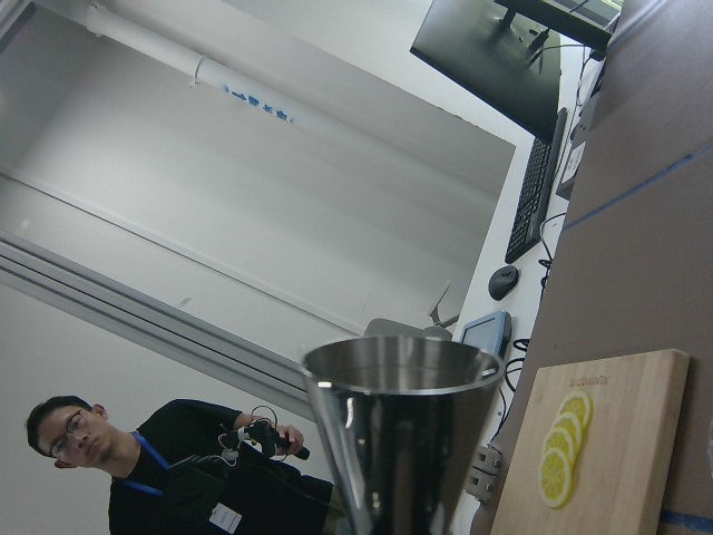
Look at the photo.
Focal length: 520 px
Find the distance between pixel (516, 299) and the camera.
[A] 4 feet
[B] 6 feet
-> [A]
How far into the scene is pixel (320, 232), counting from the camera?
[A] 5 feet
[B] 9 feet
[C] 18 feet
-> [B]
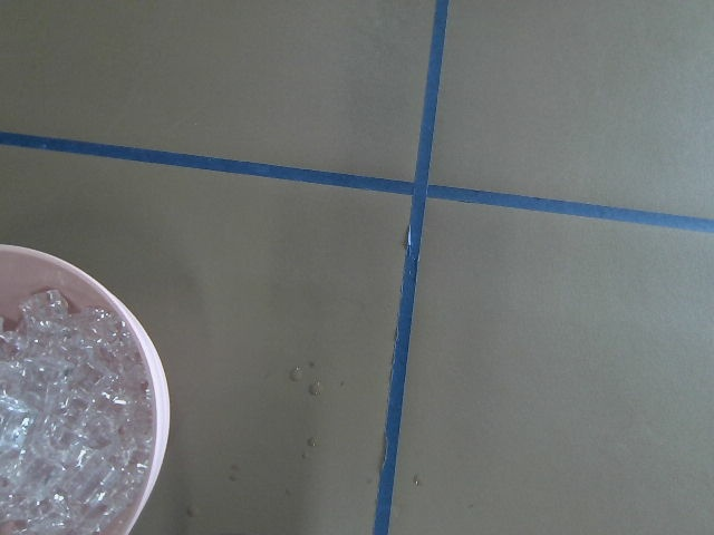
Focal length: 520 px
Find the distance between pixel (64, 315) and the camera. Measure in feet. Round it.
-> 1 foot
